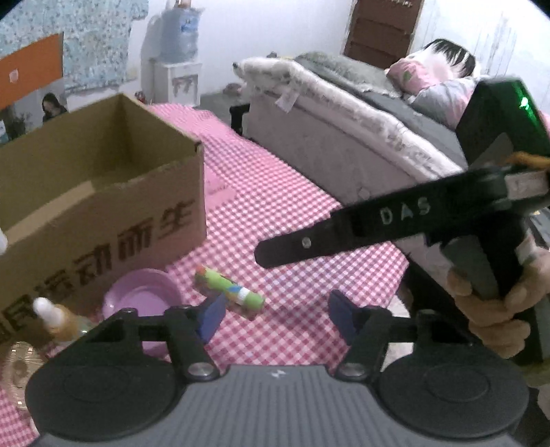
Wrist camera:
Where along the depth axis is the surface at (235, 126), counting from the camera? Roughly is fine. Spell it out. Thirty-one inches
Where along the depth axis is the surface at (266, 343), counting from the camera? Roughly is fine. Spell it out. Seven inches
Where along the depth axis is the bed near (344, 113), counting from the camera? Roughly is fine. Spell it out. Nineteen inches
